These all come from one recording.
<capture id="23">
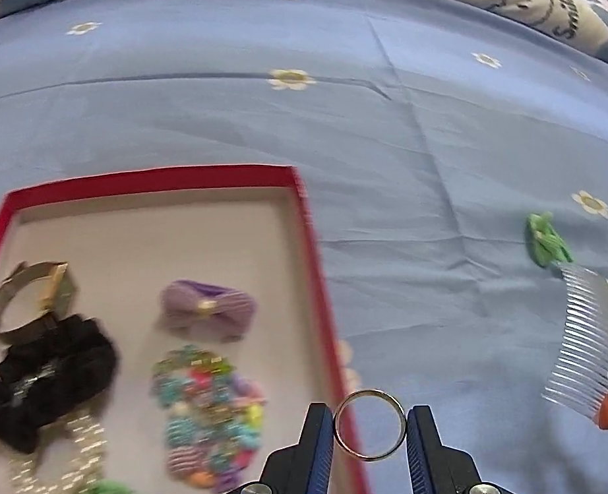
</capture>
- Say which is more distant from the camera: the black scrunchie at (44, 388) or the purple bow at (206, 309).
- the purple bow
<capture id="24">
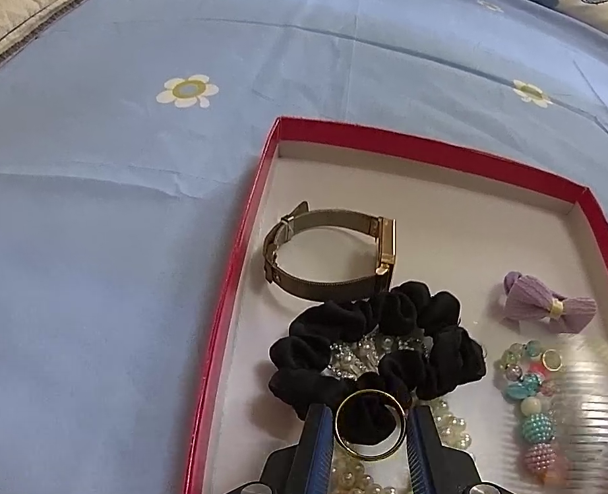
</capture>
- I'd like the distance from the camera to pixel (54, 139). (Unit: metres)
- 0.245m
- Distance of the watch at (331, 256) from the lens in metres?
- 0.198m
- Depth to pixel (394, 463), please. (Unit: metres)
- 0.125m
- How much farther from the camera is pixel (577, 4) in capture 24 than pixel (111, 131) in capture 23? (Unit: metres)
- 0.233m
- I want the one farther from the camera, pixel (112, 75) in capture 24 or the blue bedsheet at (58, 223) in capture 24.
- pixel (112, 75) in capture 24
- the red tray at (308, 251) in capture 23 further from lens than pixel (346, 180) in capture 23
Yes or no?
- no
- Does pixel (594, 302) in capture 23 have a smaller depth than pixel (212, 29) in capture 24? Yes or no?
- yes
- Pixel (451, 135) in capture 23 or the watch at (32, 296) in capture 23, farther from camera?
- pixel (451, 135) in capture 23
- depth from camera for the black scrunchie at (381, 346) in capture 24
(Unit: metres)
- 0.154m
